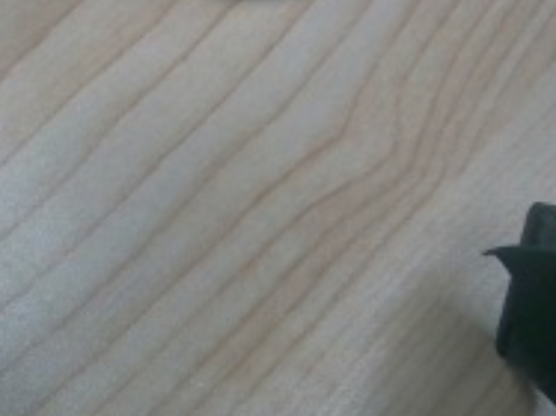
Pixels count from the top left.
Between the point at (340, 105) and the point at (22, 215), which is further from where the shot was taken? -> point at (340, 105)
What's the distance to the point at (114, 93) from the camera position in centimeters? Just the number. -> 11.1
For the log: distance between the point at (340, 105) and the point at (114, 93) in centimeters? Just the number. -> 4.0
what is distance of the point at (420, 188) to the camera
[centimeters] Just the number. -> 11.5
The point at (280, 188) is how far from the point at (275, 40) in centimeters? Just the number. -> 3.0
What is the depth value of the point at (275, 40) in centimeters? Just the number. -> 12.3
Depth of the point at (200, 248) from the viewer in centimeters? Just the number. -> 10.2
